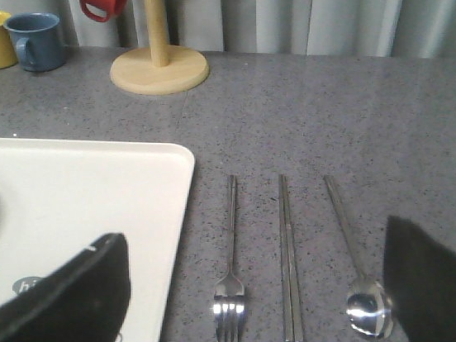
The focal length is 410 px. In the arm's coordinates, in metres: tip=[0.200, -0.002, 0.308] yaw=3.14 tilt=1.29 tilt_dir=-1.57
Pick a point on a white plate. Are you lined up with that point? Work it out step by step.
White plate: pixel (60, 192)
Going straight down, the gripper lands: below the picture
Gap right in the picture ≈ -0.203 m
Gap up in the picture ≈ 0.233 m
Picture right, in the arm's axes = (cos(yaw), sin(yaw)) = (cos(3.14), sin(3.14)) = (-1.000, 0.002)
Picture up, in the arm's axes = (-sin(yaw), cos(yaw)) = (-0.002, -1.000)
Move = gap right × picture right + gap up × picture up = -0.203 × (-1.000, 0.002) + 0.233 × (-0.002, -1.000) = (0.203, -0.233) m
New position = tip + move = (0.200, -0.002) + (0.203, -0.233) = (0.403, -0.235) m
Length of the move = √(0.203² + (-0.233)²) = 0.309 m
Lined up (within 0.02 m)? 0.309 ≥ 0.02, so no
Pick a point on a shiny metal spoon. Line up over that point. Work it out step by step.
Shiny metal spoon: pixel (368, 306)
Going straight down, the gripper lands: below the picture
Gap right in the picture ≈ 0.085 m
Gap up in the picture ≈ 0.114 m
Picture right, in the arm's axes = (cos(yaw), sin(yaw)) = (cos(3.14), sin(3.14)) = (-1.000, 0.002)
Picture up, in the arm's axes = (-sin(yaw), cos(yaw)) = (-0.002, -1.000)
Move = gap right × picture right + gap up × picture up = 0.085 × (-1.000, 0.002) + 0.114 × (-0.002, -1.000) = (-0.085, -0.114) m
New position = tip + move = (0.200, -0.002) + (-0.085, -0.114) = (0.115, -0.116) m
Length of the move = √((-0.085)² + (-0.114)²) = 0.142 m
Lined up already (within 0.02 m)? 0.142 ≥ 0.02, so no
